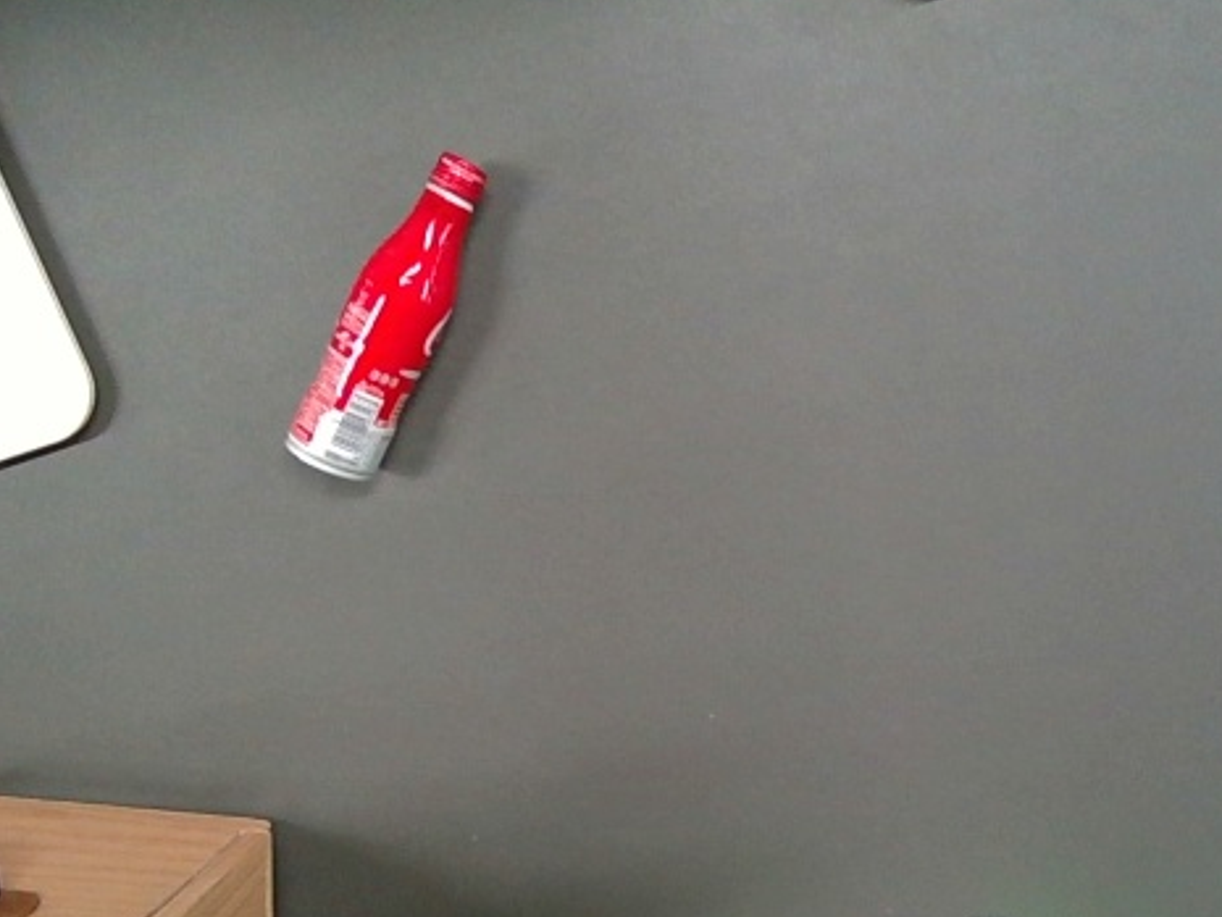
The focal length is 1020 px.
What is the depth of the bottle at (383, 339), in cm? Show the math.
True size ≈ 19.2 cm
Edge pixels: (323, 468), (467, 160)
Size in the image = √((467 - 323)² + (468 - 160)²) = 340 px
Depth = focal length · true size / size in the image = 1020 · 19.2 / 340 = 57.6 cm
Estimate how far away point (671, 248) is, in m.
0.594
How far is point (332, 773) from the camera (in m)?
0.665
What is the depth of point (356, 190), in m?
0.584
